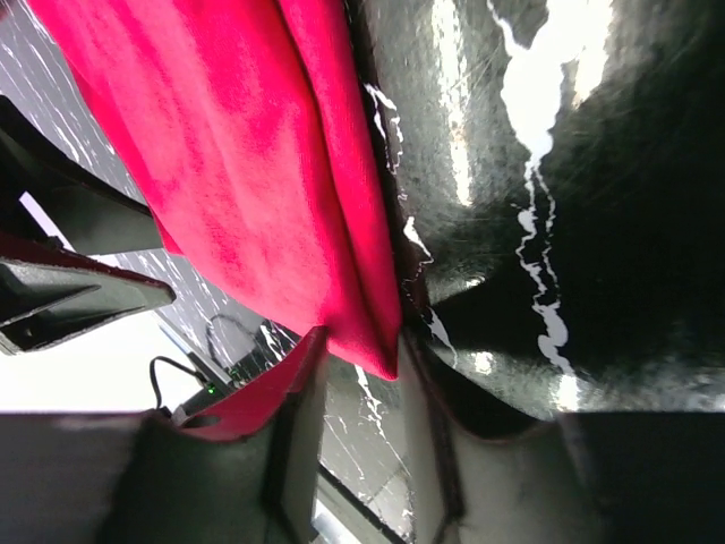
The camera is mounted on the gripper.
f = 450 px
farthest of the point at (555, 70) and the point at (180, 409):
the point at (180, 409)
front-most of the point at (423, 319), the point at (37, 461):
the point at (37, 461)
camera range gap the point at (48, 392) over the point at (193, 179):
582 millimeters
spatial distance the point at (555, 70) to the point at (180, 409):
634 millimeters
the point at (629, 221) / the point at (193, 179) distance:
152 millimeters
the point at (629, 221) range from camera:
73 millimeters
